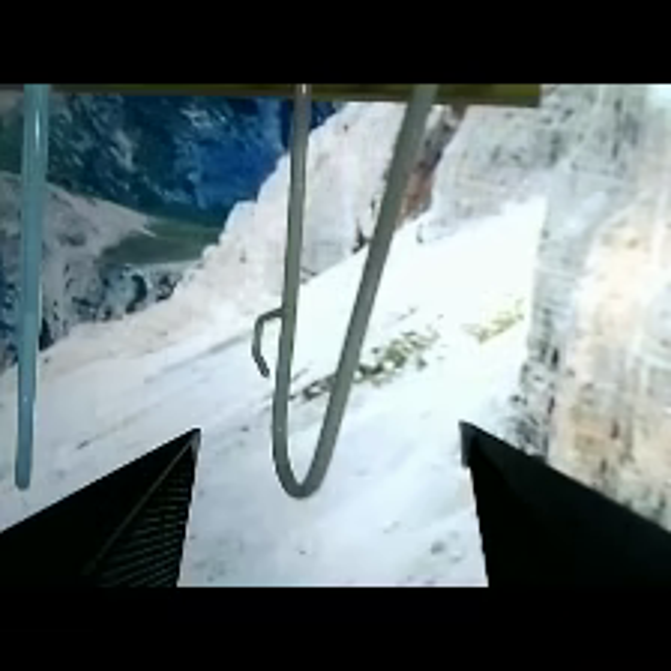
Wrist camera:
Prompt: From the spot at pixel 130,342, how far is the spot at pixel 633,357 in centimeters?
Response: Measured in 3D, the distance from the spot at pixel 130,342 to the spot at pixel 633,357 is 20.6 cm.

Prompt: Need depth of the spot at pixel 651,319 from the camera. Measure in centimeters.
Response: Seen from the camera, the spot at pixel 651,319 lies at a depth of 26.2 cm.

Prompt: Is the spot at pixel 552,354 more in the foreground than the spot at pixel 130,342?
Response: Yes

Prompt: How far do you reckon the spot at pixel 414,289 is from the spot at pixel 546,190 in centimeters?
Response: From the spot at pixel 414,289 to the spot at pixel 546,190 it is 6.1 cm.

